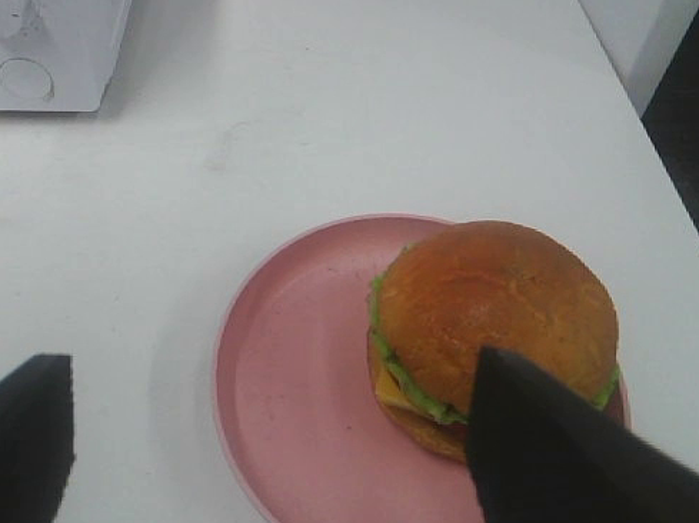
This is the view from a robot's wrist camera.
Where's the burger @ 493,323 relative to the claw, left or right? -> right
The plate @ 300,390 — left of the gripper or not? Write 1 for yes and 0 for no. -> 0
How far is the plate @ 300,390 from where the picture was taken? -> approximately 37.9cm
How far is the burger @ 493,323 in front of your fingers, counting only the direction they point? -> approximately 16.0cm
